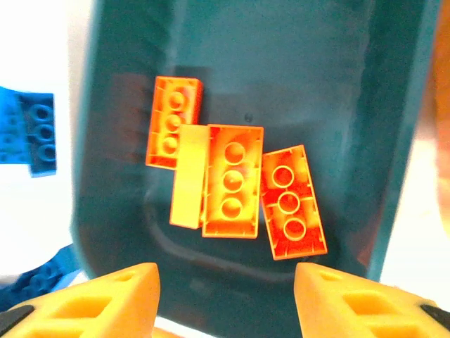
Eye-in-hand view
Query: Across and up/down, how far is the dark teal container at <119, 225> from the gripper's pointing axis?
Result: left 7.2 centimetres and down 4.2 centimetres
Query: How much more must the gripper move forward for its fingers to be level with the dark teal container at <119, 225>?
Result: about 8.5 centimetres
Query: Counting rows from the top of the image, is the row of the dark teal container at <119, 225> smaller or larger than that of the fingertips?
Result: smaller
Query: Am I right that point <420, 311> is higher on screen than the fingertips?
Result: no
